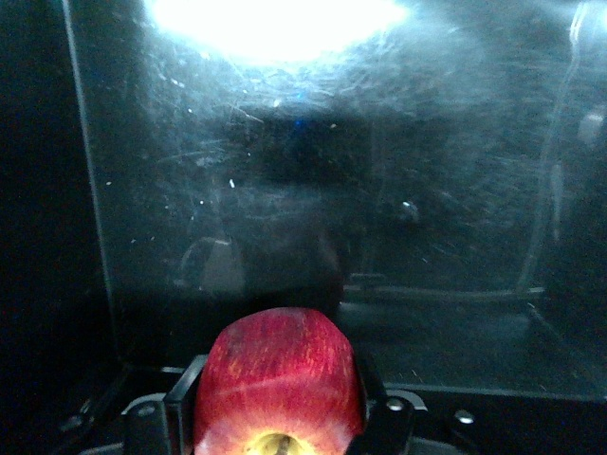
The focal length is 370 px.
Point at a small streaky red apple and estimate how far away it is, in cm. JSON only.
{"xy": [279, 389], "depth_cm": 12.1}
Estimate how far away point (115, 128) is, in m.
0.159
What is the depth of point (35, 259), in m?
0.144
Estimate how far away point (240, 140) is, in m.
0.160
